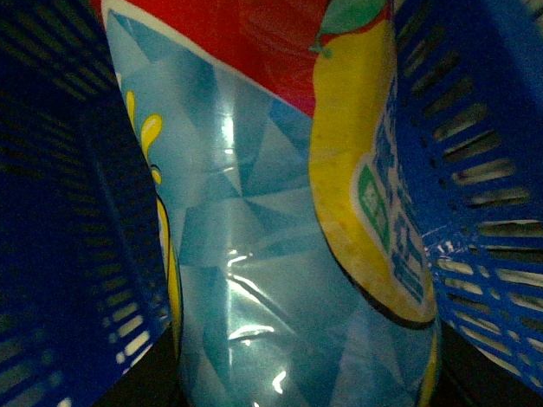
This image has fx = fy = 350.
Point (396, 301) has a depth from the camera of 65 mm.
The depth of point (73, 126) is 370 mm.
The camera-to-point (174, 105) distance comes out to 65 mm.
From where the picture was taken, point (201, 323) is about 63 mm away.
